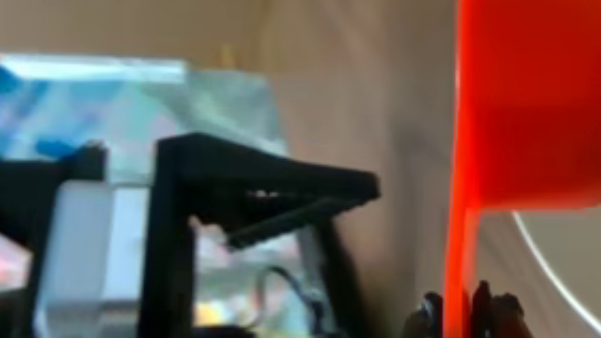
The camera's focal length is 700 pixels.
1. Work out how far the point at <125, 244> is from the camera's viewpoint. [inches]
8.0in
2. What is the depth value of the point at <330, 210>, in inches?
11.9in
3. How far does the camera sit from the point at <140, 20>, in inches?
38.7in
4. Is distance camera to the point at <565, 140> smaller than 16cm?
yes
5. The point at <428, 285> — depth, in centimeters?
48.2cm
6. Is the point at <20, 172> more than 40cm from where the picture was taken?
no
